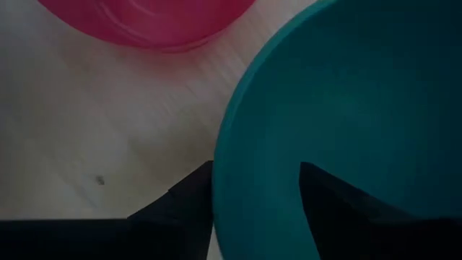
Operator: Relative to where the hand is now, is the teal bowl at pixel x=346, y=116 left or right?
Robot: Right.
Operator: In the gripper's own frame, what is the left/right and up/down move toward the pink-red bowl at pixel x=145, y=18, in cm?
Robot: 6.3 cm left, then 7.0 cm up.
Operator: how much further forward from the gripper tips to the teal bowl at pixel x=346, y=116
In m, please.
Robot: 0.025 m.
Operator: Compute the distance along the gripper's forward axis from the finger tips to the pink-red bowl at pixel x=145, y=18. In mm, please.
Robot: 57 mm.
